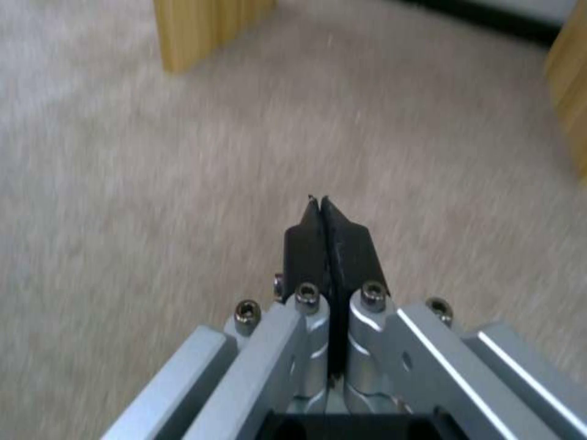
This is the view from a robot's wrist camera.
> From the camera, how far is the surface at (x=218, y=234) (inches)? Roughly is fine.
13
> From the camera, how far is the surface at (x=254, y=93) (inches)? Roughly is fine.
19
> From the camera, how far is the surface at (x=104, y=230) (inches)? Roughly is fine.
12
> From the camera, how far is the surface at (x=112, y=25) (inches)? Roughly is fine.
23
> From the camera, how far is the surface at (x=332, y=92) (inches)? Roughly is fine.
21
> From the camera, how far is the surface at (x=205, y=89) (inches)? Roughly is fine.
19
